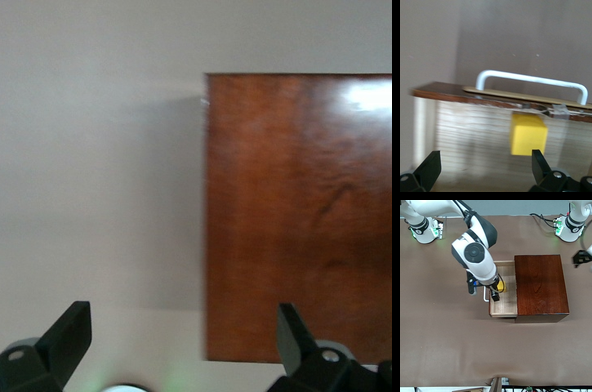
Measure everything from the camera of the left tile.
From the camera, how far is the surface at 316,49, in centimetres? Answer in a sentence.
The depth is 50.9 cm.
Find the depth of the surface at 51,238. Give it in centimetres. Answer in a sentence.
The depth is 61.1 cm.
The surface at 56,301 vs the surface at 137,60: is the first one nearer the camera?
No.
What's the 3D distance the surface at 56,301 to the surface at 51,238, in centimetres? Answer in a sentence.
The distance is about 13.4 cm.
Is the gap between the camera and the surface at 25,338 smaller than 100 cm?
Yes.
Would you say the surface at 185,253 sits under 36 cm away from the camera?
No.
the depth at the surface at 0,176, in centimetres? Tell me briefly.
59.2 cm from the camera.
